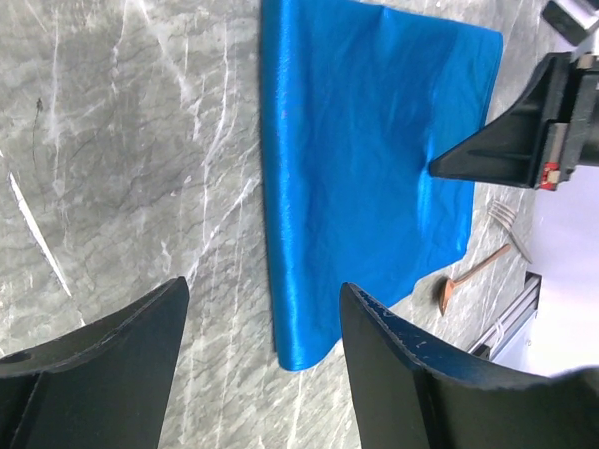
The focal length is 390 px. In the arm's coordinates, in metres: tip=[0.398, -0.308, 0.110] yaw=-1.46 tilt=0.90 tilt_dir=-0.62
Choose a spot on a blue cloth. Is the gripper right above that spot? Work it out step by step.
Blue cloth: at (373, 89)
Where the gripper would land: (161, 241)
Error right in the picture ≈ 0.166 m
Error up in the picture ≈ 0.093 m
Picture right, in the arm's axes = (cos(yaw), sin(yaw)) = (cos(-1.46), sin(-1.46)) = (0.111, -0.994)
Picture up, in the arm's axes = (-sin(yaw), cos(yaw)) = (0.994, 0.111)
Move = error right × picture right + error up × picture up = 0.166 × (0.111, -0.994) + 0.093 × (0.994, 0.111) = (0.111, -0.155) m
Target = tip + move = (0.398, -0.308) + (0.111, -0.155) = (0.509, -0.463) m
Length of the move = √(0.111² + (-0.155)²) = 0.191 m
Lined up (within 0.02 m)? 0.191 ≥ 0.02, so no
